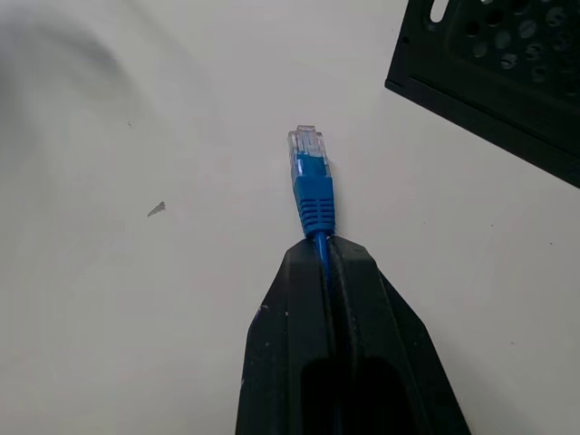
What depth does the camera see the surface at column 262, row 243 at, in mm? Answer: 112mm
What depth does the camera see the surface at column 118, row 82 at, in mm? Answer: 158mm
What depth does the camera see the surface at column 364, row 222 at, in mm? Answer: 118mm
